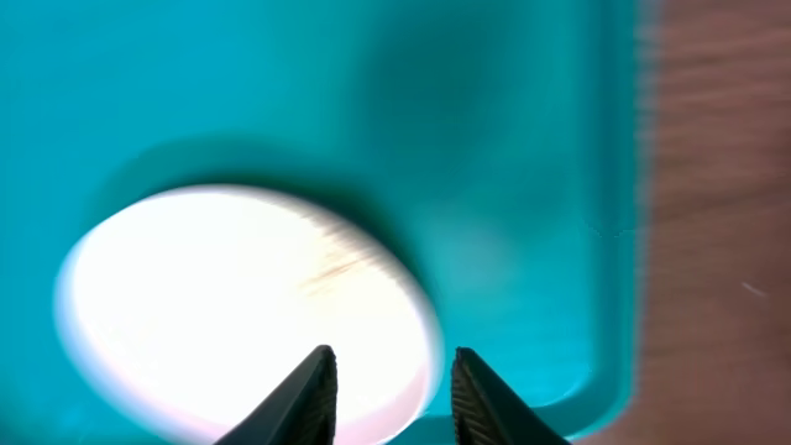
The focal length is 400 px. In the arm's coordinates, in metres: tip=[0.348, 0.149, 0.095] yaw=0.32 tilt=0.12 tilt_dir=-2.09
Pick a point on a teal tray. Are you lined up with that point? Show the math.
Teal tray: pixel (433, 113)
Where the gripper would land: (412, 190)
Offset right in the picture ≈ 0.007 m
Offset up in the picture ≈ 0.036 m
Picture right, in the arm's axes = (cos(yaw), sin(yaw)) = (cos(0.32), sin(0.32)) = (0.949, 0.315)
Picture up, in the arm's axes = (-sin(yaw), cos(yaw)) = (-0.315, 0.949)
Move = offset right × picture right + offset up × picture up = 0.007 × (0.949, 0.315) + 0.036 × (-0.315, 0.949) = (-0.005, 0.036) m
Target = tip + move = (0.348, 0.149) + (-0.005, 0.036) = (0.343, 0.185) m
Length of the move = √((-0.005)² + 0.036²) = 0.036 m
Lined up (within 0.02 m)? 0.036 ≥ 0.02, so no
